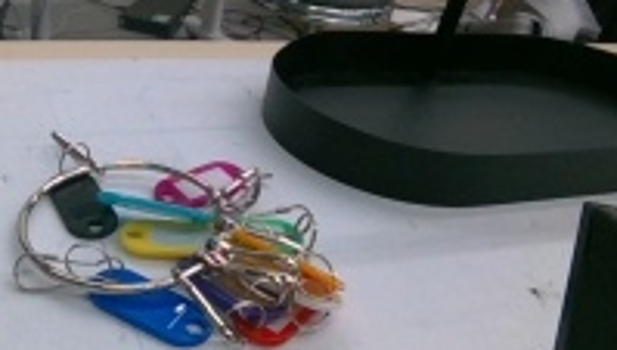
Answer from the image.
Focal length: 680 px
### Work out whether the point at 448,85 or the point at 32,35 is the more distant one.
A) the point at 448,85 B) the point at 32,35
B

### depth from camera for the black oval tray at 506,109
A) 0.47 m B) 0.66 m C) 0.24 m D) 0.34 m
A

### Depth check: is the point at 482,17 in front of the point at 302,69 from the camera's point of view?
A) No B) Yes
A

### Check which of the point at 559,246 and the point at 190,326 is farther from the camera.
A) the point at 559,246 B) the point at 190,326
A

### How far do you reckon the point at 482,17 is from the black oval tray at 506,109?
A) 8.93 m B) 4.44 m C) 2.21 m D) 17.95 m
C

### Depth of the point at 103,137 from the viewer?
A) 3.47 m B) 0.73 m C) 0.33 m D) 1.59 m
C

